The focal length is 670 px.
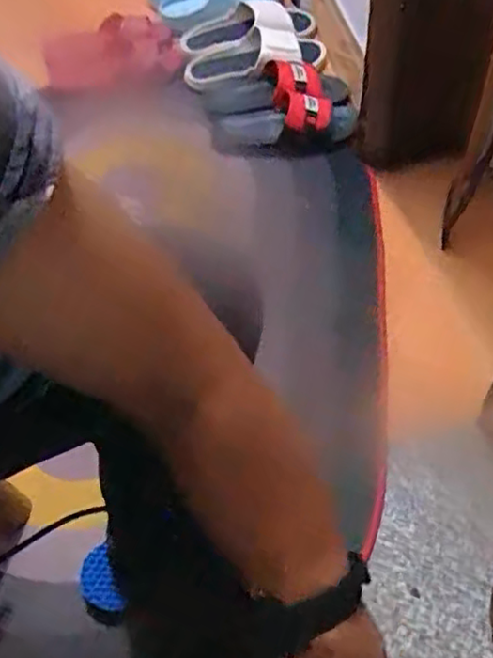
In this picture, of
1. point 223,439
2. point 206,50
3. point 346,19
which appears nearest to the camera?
point 223,439

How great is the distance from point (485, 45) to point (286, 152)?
0.380 m

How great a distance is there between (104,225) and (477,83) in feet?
2.249

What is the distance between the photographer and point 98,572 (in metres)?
0.733

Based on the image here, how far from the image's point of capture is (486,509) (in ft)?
2.551

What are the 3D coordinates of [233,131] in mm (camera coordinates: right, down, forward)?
(-22, -331, 1134)

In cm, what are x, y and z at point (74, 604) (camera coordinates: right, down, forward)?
(-19.1, 30.6, 73.9)

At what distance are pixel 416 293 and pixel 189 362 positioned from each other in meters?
0.756

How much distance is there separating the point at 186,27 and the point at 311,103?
31.2cm

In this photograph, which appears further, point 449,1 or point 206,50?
point 206,50

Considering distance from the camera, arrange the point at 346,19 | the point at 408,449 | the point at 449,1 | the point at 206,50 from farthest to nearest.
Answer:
the point at 206,50
the point at 346,19
the point at 408,449
the point at 449,1

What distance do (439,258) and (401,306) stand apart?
9.1cm

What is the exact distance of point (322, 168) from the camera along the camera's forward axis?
1063mm

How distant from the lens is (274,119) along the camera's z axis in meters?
1.100

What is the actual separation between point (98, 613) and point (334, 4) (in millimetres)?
943

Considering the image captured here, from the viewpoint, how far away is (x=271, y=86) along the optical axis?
1.104 meters

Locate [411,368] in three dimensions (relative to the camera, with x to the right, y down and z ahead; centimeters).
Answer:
(25.6, 6.2, 104.1)

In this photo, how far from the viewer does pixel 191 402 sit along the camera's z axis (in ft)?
1.141

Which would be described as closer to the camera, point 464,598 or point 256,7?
point 464,598

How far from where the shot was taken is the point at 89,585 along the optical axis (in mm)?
732

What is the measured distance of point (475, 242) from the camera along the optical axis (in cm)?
99.3

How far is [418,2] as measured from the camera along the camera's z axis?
2.533 ft

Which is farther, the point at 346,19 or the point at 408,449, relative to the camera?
the point at 346,19
